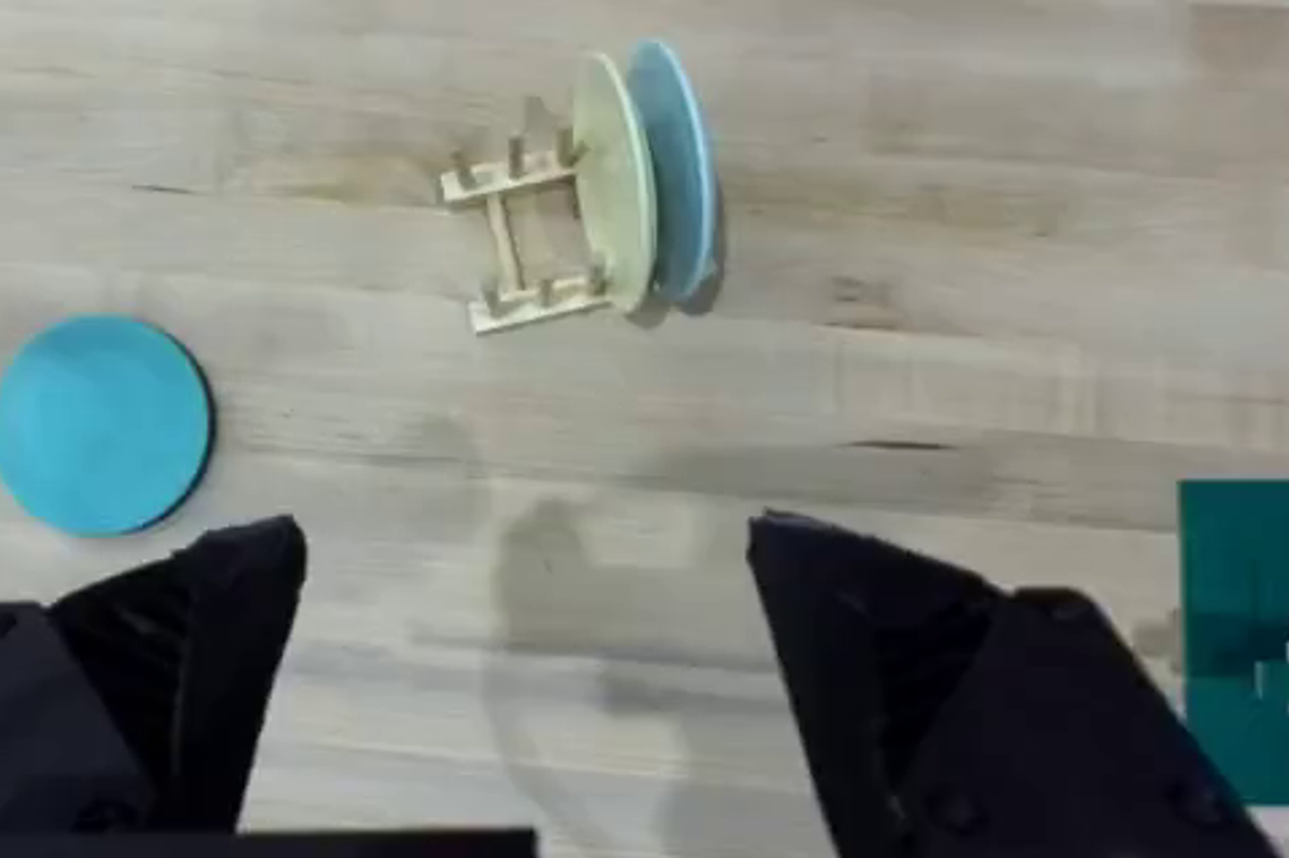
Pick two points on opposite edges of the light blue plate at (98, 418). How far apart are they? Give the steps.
Actual span ~ 11.3 cm
Edge pixels: (100, 316), (100, 533)
Span in pixels = 533 - 316 = 217 px
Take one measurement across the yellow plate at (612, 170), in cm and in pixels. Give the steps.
Actual span ~ 10.9 cm
Edge pixels: (600, 54), (629, 310)
Span in pixels = sqrt((629 - 600)**2 + (310 - 54)**2) = 258 px
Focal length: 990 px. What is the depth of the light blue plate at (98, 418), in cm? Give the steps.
Depth = focal length * actual span / span in pixels = 990 * 11.3 / 217 = 51.6 cm
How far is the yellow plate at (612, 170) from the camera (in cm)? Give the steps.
Depth = focal length * actual span / span in pixels = 990 * 10.9 / 258 = 41.8 cm
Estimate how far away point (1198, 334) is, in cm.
49.6
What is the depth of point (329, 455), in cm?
51.1
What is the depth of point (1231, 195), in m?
0.50
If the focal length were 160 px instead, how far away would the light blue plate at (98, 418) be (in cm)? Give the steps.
Depth = focal length * actual span / span in pixels = 160 * 11.3 / 217 = 8.3 cm
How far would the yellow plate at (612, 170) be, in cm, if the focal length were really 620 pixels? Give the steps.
Depth = focal length * actual span / span in pixels = 620 * 10.9 / 258 = 26.2 cm
